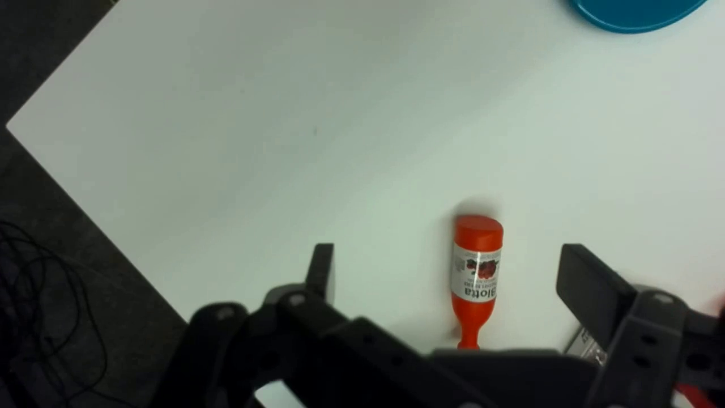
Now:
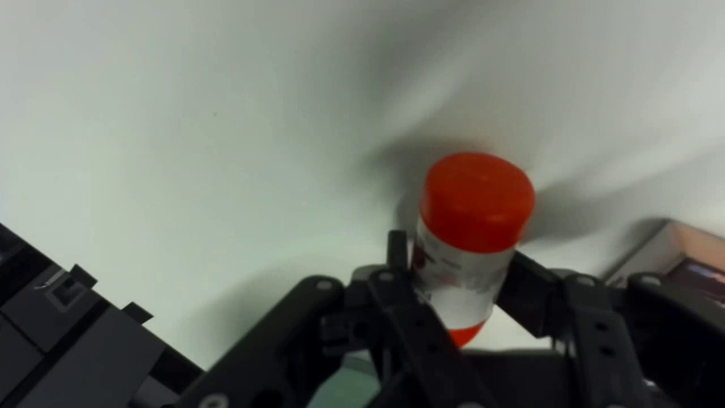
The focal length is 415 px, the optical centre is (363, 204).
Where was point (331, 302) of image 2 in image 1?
on the gripper
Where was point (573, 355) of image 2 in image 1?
on the gripper
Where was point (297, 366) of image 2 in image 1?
on the gripper
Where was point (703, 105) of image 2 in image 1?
[618, 220]
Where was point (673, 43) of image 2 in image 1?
[604, 196]
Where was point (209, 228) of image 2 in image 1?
[356, 294]
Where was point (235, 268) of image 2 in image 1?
hidden
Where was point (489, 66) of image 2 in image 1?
[534, 203]
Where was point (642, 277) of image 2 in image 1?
moved
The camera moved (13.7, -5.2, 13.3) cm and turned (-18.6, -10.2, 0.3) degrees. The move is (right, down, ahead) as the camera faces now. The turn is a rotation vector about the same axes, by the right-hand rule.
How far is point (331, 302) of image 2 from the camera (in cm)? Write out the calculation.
Same point in image 1: it moves with the camera, so can't triangulate
Estimated depth ~ 11.3 cm
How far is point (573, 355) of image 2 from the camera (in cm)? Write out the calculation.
Same point in image 1: it moves with the camera, so can't triangulate
Estimated depth ~ 8.9 cm
